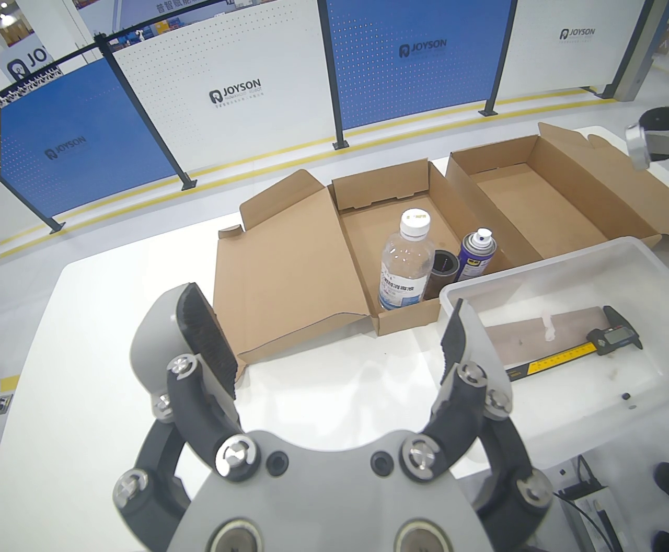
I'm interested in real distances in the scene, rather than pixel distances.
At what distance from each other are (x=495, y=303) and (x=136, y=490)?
43.2 centimetres

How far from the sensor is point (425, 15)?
1.68 meters

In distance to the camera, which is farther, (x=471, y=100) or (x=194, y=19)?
(x=471, y=100)

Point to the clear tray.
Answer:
(523, 279)

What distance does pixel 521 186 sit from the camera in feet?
1.70

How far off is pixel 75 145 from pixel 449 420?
3.05m

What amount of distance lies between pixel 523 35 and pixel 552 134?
2427 millimetres

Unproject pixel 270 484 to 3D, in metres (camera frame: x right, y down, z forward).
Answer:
(-0.014, 0.046, 0.056)

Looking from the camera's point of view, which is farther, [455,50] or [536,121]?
[536,121]

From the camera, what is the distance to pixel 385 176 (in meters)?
0.51

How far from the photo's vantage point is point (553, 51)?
1.92 meters

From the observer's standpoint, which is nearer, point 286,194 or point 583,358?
point 583,358

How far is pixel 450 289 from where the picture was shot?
12.01 inches

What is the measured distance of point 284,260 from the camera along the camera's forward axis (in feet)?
1.49

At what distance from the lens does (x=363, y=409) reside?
335 millimetres

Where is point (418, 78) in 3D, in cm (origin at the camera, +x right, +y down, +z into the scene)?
(75.0, -177.2, 202.4)

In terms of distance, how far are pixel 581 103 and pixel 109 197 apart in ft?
15.41

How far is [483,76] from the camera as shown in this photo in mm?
2063
